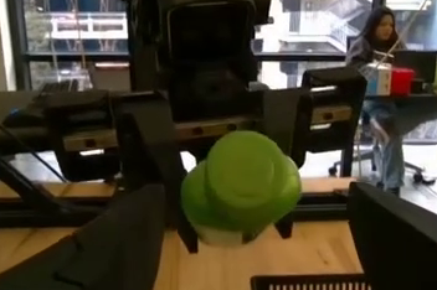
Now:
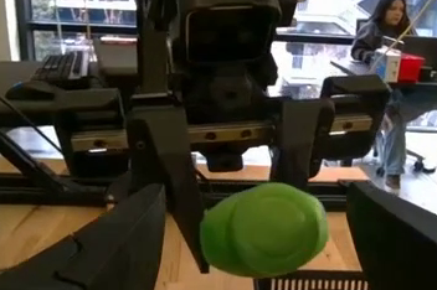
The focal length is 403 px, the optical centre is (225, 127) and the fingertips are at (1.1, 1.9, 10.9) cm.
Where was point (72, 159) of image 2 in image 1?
[65, 162]
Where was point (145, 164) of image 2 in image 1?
[133, 157]
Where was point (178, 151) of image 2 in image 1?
[164, 141]
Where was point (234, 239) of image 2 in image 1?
[211, 200]
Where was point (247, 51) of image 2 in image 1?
[227, 50]
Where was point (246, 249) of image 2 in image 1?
[227, 201]
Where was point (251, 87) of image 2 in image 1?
[232, 81]
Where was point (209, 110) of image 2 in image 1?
[194, 108]
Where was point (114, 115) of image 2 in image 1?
[104, 116]
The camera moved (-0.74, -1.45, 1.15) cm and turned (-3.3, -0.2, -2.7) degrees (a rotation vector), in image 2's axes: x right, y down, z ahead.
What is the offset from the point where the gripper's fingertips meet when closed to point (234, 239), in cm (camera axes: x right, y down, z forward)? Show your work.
Same point in image 1: (211, 200)
Lens distortion: small
Without the rotation = (211, 200) rotated by (3.3, 0.2, 2.7) degrees = (210, 176)
Shift in y = 176 - 239 = -63 px
Pixels from centre = 176 - 127 = 49 px
Depth = (focal length · move down - pixels from centre · move ahead) / shift = (403 · (-1.45) - 49 · 1.15) / (-63) = (-584.35 - 56.35) / (-63) = -640.7 / (-63) = 10.2 cm
Right of the camera = (x - centre x) · depth / focal length = (234 - 225) · 10.2 / 403 = 0.2 cm
Down from the camera = (y - centre y) · depth / focal length = (239 - 127) · 10.2 / 403 = 2.8 cm
From the fingertips = (right, down, depth) - fingertips = (0.2, 2.8, 10.2) - (1.1, 1.9, 10.9) = (-0.9, 0.9, -0.7) cm
Between the fingers? yes
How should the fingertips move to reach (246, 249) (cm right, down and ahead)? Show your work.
Same point in image 1: (227, 201)
Lens distortion: small
Without the rotation = (227, 201) rotated by (3.3, 0.2, 2.7) degrees = (225, 177)
Shift in y = 177 - 249 = -72 px
Pixels from centre = 177 - 127 = 50 px
Depth = (focal length · move down - pixels from centre · move ahead) / shift = (403 · (-1.45) - 50 · 1.15) / (-72) = (-584.35 - 57.5) / (-72) = -641.85 / (-72) = 8.9 cm
Right of the camera = (x - centre x) · depth / focal length = (246 - 225) · 8.9 / 403 = 0.5 cm
Down from the camera = (y - centre y) · depth / focal length = (249 - 127) · 8.9 / 403 = 2.7 cm
From the fingertips = (right, down, depth) - fingertips = (0.5, 2.7, 8.9) - (1.1, 1.9, 10.9) = (-0.6, 0.8, -2.0) cm
Between the fingers? yes
